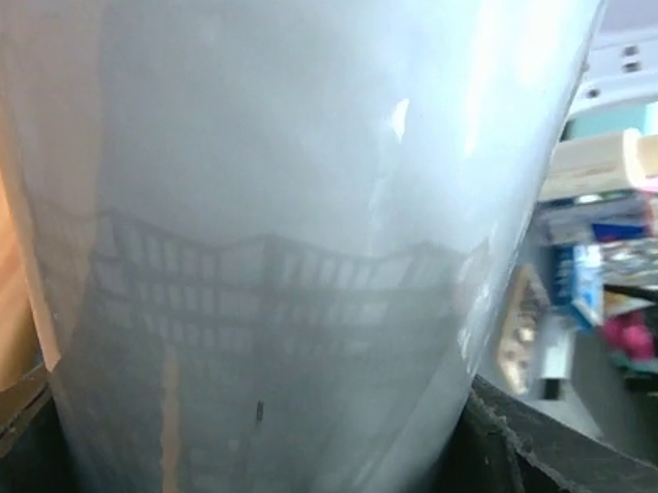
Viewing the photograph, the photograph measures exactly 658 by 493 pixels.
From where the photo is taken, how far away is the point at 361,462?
8.3 centimetres

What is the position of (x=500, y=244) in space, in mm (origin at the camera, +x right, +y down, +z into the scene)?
(18, 0, 75)

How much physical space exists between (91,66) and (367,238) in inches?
1.14

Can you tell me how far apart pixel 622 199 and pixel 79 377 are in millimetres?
855

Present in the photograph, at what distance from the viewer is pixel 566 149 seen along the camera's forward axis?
0.871 metres

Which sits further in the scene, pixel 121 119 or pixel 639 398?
pixel 639 398

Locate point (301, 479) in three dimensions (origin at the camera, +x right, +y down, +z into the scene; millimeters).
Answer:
(-3, 28, 81)

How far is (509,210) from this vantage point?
0.073 metres

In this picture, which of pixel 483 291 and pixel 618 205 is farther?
pixel 618 205

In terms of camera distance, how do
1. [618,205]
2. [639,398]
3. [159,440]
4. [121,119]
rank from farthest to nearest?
[639,398] > [618,205] > [159,440] > [121,119]

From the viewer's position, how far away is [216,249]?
0.207 ft

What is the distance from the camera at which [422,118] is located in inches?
2.34

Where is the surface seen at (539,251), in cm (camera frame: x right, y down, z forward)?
(26.1, 0.7, 87.8)

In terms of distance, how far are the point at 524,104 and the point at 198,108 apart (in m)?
0.030

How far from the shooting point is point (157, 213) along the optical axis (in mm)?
62

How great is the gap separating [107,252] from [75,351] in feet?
0.061

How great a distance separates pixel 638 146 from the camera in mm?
835

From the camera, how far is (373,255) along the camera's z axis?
65 mm

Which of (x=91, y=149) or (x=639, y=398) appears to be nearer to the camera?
(x=91, y=149)

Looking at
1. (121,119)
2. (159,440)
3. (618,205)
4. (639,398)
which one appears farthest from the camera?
(639,398)

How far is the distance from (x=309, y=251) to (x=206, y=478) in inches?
1.40

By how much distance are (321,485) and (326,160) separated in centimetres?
4.4

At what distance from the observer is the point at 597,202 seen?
861 millimetres
